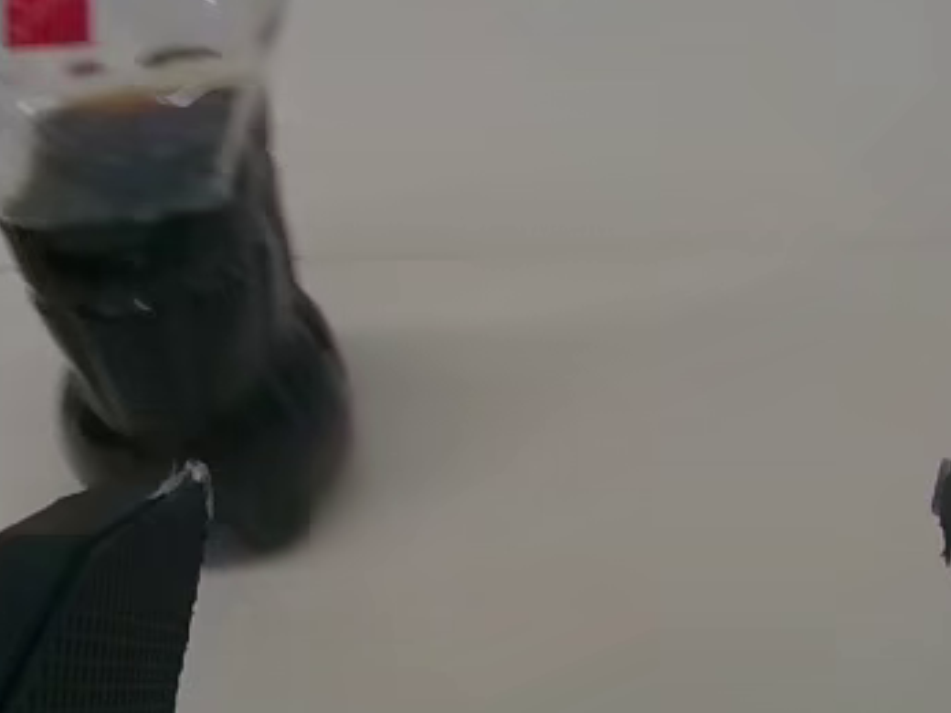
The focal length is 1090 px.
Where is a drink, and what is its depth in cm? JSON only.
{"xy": [146, 239], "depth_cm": 18.5}
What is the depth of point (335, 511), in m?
0.232
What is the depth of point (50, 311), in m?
0.197
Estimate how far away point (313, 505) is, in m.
0.230
